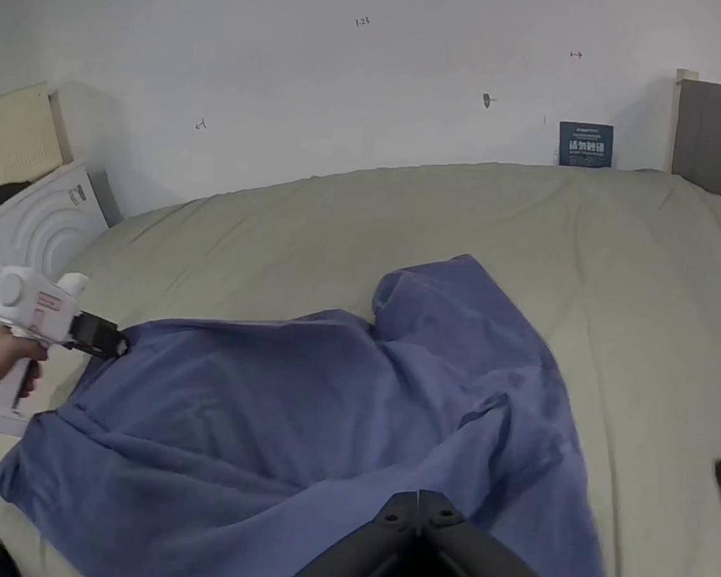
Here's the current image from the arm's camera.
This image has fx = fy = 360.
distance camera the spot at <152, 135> 1.244 m
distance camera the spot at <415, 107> 1.002 m
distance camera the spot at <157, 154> 1.285 m
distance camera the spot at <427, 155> 1.072 m
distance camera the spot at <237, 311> 0.461 m
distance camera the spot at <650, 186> 0.635 m
